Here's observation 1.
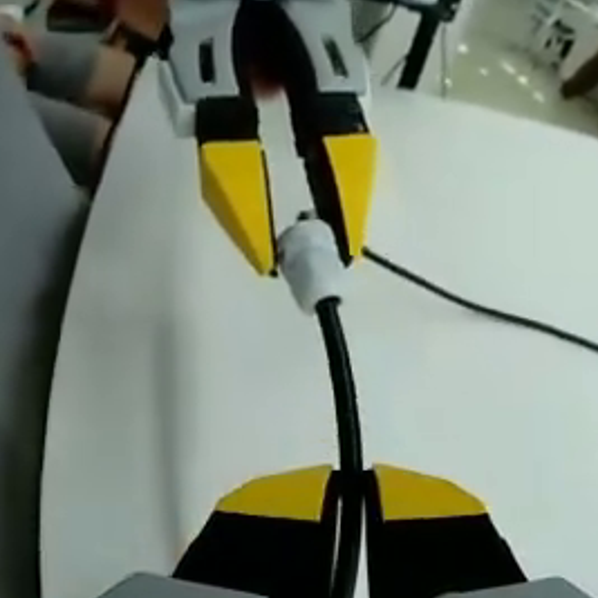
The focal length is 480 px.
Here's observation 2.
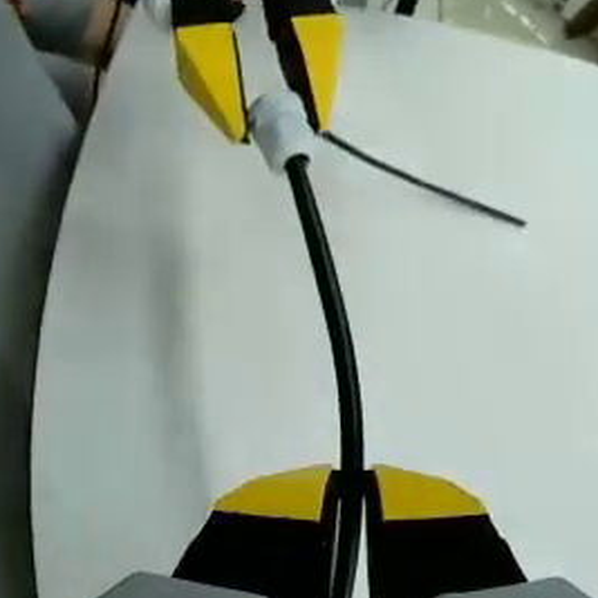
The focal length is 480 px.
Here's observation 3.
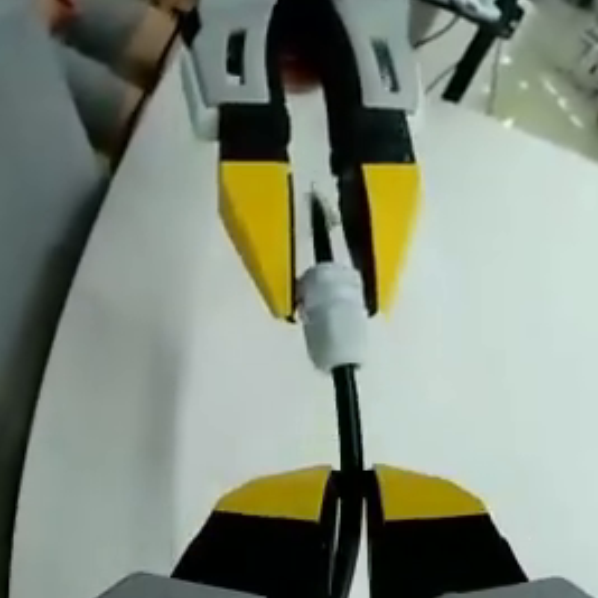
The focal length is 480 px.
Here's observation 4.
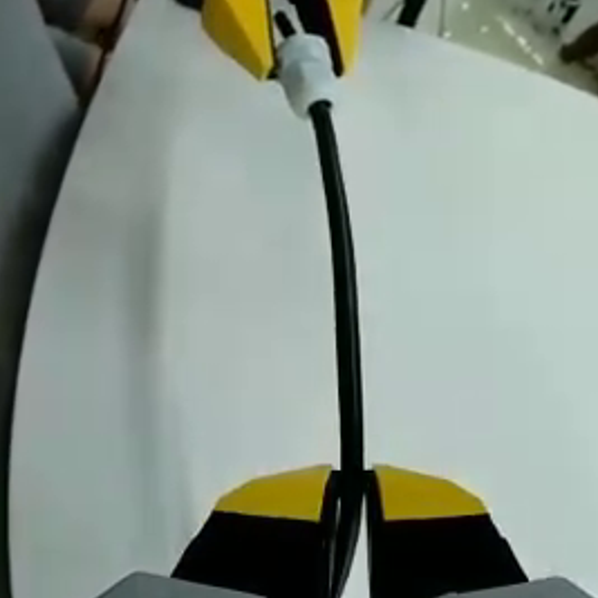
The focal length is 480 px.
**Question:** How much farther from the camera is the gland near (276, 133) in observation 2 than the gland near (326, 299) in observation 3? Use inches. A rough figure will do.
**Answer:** 1 inch

